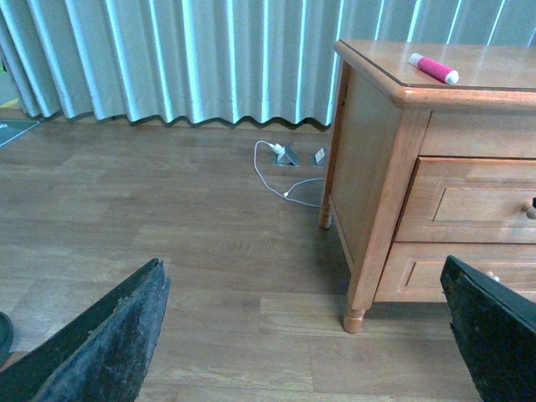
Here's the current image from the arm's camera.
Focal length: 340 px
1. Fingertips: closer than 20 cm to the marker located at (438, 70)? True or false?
false
